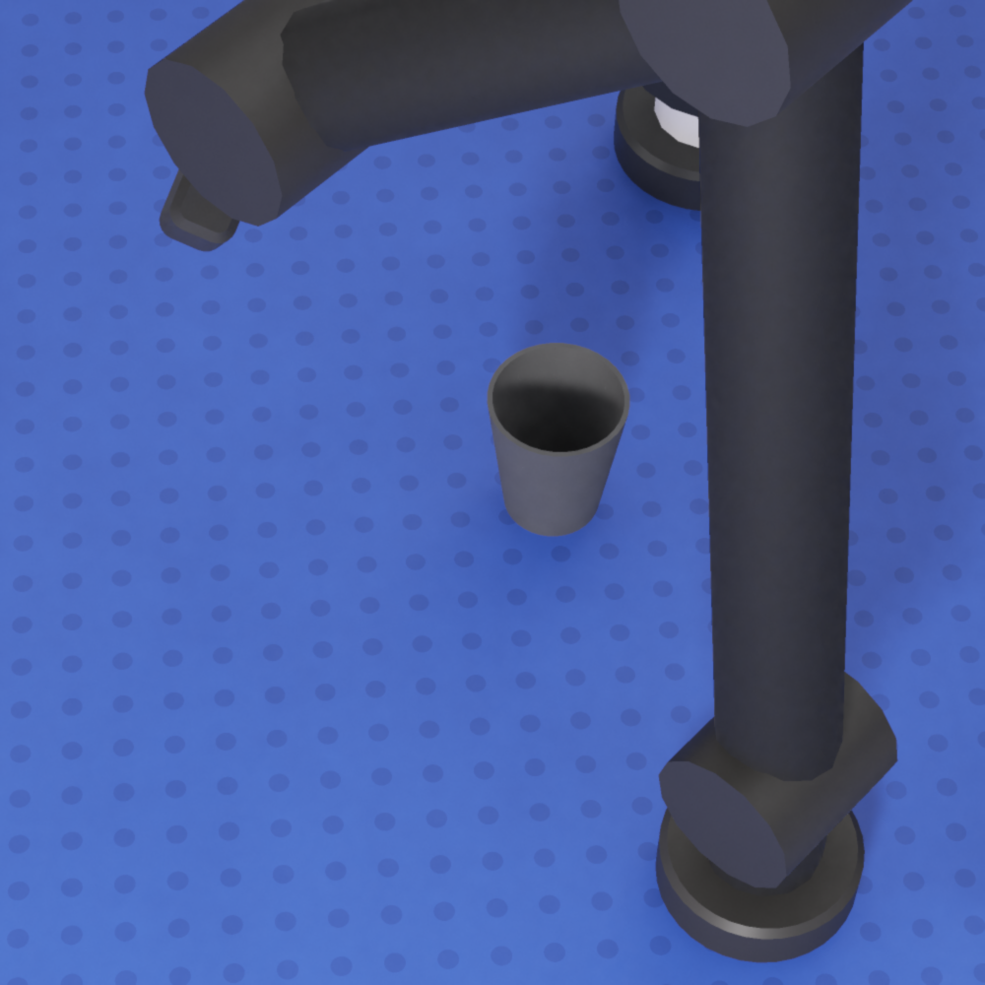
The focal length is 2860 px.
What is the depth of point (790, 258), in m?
1.117
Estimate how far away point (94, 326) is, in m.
1.727
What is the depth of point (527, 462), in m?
1.576
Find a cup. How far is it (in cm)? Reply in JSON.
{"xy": [556, 418], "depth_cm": 164.8}
